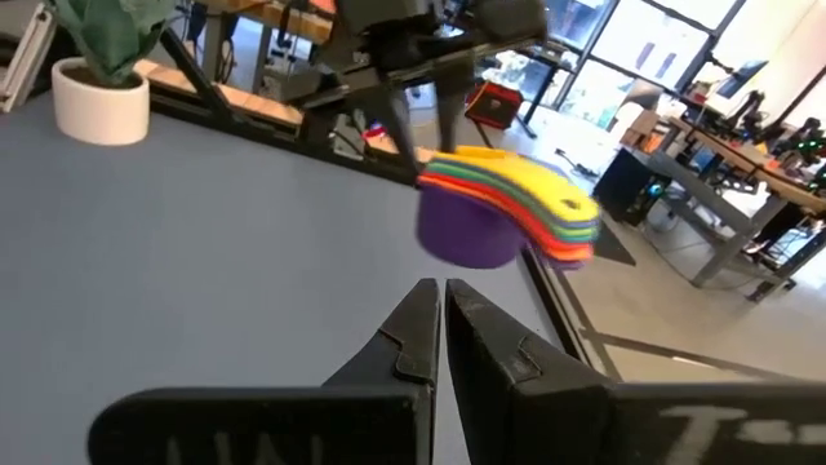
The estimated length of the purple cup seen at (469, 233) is 2.9in.
